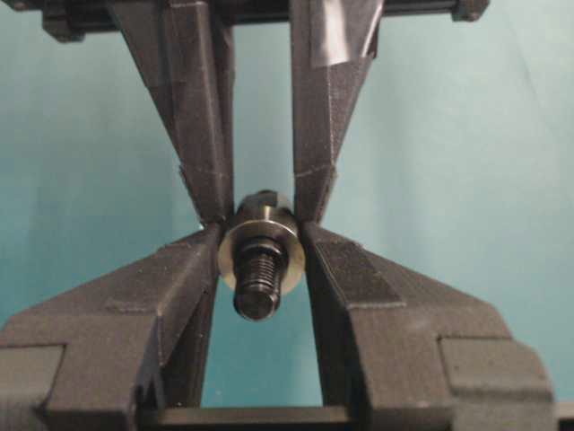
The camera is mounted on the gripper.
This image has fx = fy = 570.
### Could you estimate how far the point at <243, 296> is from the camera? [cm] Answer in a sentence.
The depth of the point at <243, 296> is 12.5 cm.

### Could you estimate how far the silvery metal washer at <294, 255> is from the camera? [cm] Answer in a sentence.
The depth of the silvery metal washer at <294, 255> is 14.5 cm.

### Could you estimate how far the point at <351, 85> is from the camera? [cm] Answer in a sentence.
The depth of the point at <351, 85> is 11.7 cm.

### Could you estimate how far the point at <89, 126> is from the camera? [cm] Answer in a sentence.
The depth of the point at <89, 126> is 24.7 cm.

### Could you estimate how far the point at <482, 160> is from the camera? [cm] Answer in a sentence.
The depth of the point at <482, 160> is 25.0 cm.

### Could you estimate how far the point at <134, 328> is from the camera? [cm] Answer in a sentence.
The depth of the point at <134, 328> is 7.6 cm.

